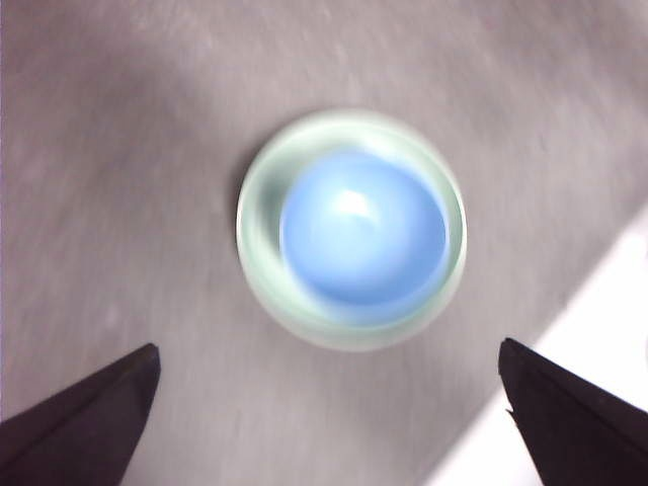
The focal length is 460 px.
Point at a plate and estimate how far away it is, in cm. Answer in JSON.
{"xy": [265, 236], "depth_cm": 38.9}
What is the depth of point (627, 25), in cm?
48.4
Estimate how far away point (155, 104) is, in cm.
39.6
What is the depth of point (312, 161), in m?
0.408
